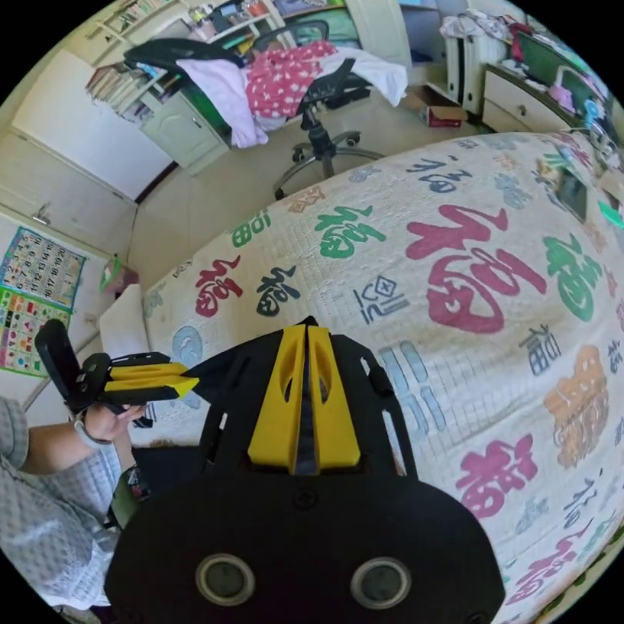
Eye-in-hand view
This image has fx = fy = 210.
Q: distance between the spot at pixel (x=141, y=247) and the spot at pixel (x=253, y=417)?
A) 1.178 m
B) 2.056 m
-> B
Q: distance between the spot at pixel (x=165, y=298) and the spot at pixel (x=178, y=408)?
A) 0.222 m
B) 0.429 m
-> A
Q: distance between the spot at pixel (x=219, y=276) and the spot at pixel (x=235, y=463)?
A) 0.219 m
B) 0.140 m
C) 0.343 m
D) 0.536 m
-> C
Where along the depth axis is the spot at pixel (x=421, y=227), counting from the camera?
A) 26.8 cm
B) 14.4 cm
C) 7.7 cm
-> A
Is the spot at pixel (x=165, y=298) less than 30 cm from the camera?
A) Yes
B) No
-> B
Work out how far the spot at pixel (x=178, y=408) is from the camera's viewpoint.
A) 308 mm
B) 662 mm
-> A
